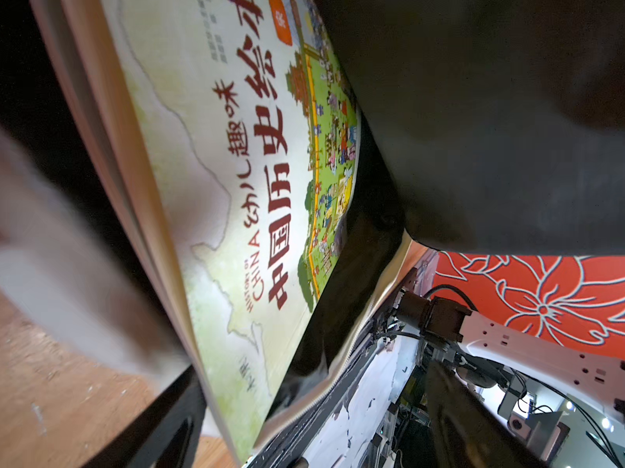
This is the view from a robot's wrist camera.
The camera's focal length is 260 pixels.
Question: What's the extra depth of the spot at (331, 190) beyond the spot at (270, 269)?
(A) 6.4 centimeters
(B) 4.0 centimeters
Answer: B

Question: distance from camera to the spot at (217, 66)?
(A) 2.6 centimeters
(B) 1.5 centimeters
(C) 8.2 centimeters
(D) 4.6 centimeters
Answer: C

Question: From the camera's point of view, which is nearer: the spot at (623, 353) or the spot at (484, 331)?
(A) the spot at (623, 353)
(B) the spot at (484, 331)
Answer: B

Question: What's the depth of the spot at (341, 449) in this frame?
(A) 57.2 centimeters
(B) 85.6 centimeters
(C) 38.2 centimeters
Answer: A

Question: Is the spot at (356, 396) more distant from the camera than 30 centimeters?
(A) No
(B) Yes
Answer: B

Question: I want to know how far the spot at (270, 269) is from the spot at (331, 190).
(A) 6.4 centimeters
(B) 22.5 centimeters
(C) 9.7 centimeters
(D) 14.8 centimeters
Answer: A

